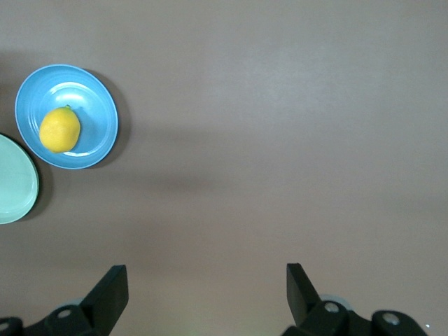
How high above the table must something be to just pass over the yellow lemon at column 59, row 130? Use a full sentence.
Measured up from the table, the highest point of the yellow lemon at column 59, row 130 is at 2.5 in.
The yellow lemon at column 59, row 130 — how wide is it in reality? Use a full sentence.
Side to side, the width of the yellow lemon at column 59, row 130 is about 3.1 in.
